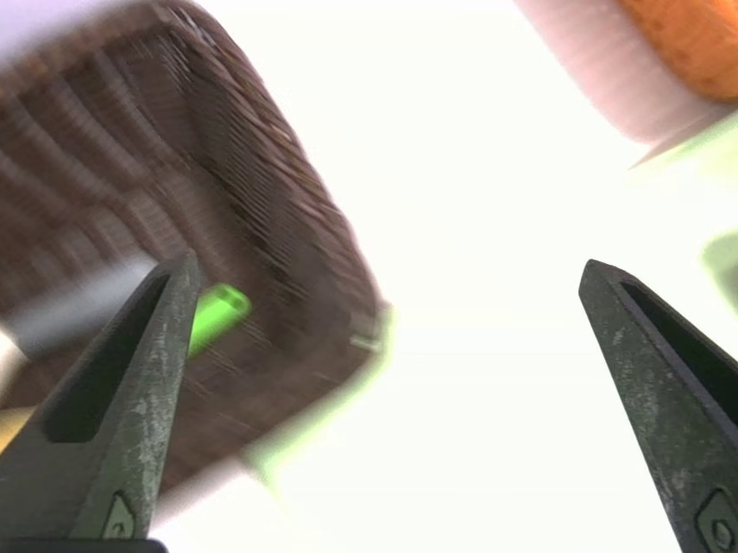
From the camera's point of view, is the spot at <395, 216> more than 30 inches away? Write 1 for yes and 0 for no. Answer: 0
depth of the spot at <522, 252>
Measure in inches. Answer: Approx. 12.8 inches.
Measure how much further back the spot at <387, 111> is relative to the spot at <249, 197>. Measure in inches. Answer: Approx. 2.6 inches.
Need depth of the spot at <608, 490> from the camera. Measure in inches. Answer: Approx. 11.5 inches.
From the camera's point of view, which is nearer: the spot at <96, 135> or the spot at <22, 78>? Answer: The spot at <22, 78>.
